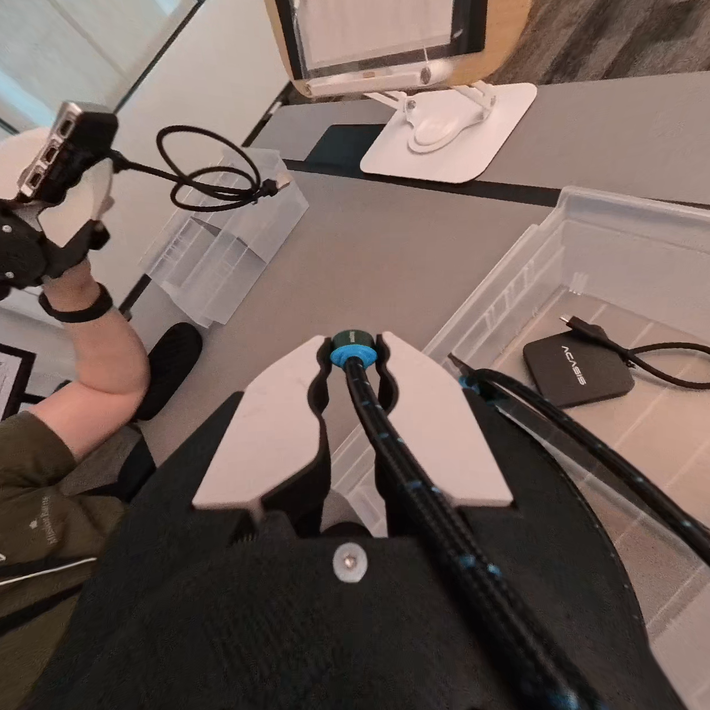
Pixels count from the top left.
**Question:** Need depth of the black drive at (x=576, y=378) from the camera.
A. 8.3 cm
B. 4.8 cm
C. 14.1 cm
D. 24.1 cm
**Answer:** D

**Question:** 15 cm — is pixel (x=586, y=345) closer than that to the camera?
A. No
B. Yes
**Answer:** A

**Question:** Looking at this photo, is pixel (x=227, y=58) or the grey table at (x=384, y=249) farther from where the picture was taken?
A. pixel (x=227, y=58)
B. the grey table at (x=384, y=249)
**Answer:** A

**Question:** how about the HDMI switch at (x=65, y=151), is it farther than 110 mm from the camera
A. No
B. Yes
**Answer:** B

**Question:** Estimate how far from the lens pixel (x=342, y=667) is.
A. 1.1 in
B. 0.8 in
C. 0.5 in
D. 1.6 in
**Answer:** D

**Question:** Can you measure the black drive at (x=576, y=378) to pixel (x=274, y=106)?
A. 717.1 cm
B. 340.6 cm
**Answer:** B

